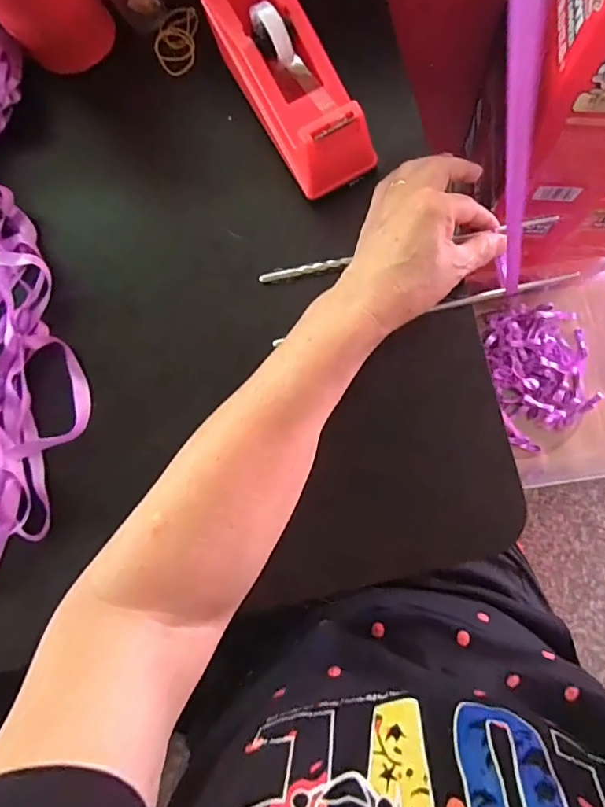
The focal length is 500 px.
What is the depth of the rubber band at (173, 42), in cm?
41.2
